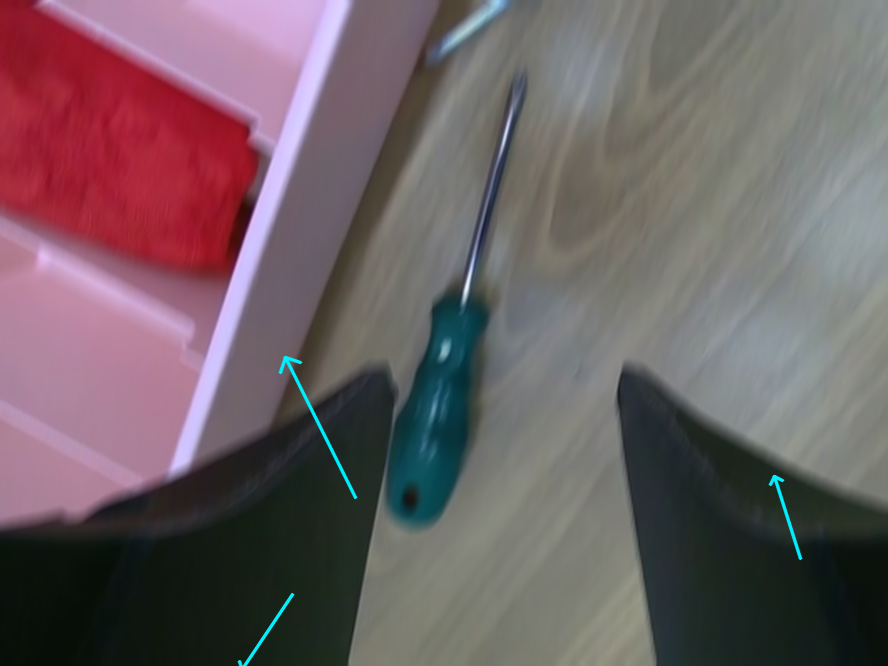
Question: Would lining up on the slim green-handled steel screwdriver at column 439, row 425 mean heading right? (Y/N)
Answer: N

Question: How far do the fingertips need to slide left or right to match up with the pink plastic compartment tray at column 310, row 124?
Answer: 3.8 cm left

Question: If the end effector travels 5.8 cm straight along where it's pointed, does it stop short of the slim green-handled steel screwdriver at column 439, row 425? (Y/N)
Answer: N

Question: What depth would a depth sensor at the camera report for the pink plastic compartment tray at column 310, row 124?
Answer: 13.1 cm

